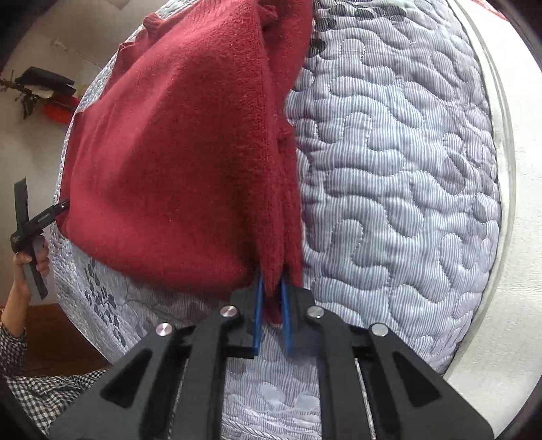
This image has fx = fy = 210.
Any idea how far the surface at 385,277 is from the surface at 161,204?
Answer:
approximately 157 mm
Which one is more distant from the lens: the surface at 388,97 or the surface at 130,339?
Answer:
the surface at 130,339
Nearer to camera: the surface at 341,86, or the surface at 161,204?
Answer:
the surface at 341,86
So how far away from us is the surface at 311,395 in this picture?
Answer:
approximately 112 mm
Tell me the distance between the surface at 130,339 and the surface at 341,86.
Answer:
approximately 336 mm
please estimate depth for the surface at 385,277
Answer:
approximately 101 mm
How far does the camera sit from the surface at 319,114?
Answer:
approximately 114 mm
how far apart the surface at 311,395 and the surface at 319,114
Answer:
approximately 195 mm
